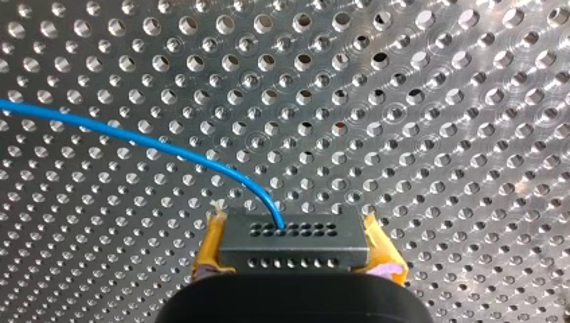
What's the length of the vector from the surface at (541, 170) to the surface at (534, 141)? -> approximately 0.021 meters
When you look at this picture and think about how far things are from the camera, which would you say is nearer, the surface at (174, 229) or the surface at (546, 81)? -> the surface at (546, 81)
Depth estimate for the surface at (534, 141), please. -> approximately 0.226 meters
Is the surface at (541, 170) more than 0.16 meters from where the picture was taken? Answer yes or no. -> yes
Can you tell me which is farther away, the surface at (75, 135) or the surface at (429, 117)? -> the surface at (75, 135)
